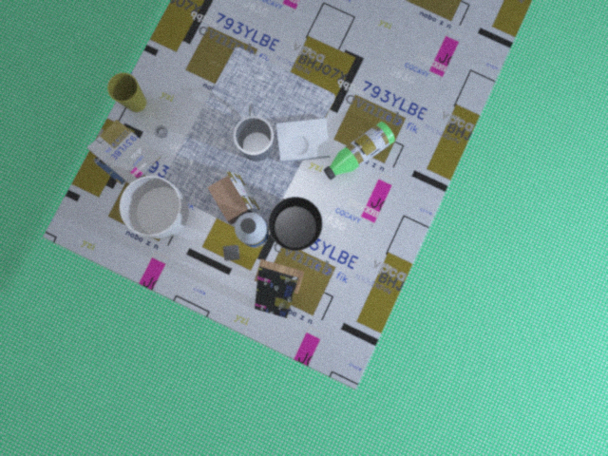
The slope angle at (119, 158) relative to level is 8 degrees.
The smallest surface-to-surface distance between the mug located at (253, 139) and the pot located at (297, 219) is 10.9 centimetres.
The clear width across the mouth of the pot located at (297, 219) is 11.4 centimetres.
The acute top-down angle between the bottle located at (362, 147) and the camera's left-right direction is 36 degrees.
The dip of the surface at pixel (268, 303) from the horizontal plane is 67 degrees.
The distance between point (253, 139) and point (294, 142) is 9.6 centimetres.
